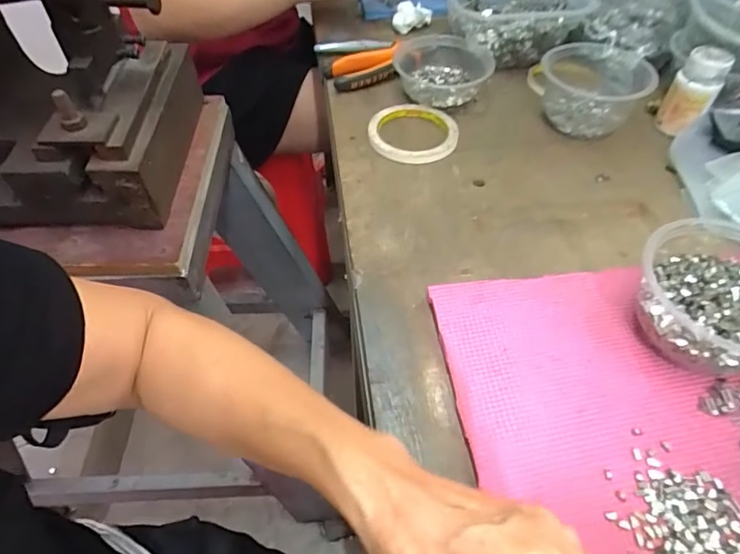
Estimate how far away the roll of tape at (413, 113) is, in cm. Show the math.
Endpoints: (367, 134), (458, 134)
Actual size ≈ 10.1 cm
Size in pixels = 458 − 367 = 91 px
Focal length ≈ 490 px
Depth = focal length × actual size ÷ size in pixels = 490 × 10.1 ÷ 91 = 54.4 cm
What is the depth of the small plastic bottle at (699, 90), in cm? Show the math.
Endpoints: (720, 48), (665, 135)
Actual size ≈ 11.0 cm
Size in pixels = √((720 − 665)² + (135 − 48)²) = 103 px
Depth = focal length × actual size ÷ size in pixels = 490 × 11.0 ÷ 103 = 52.3 cm
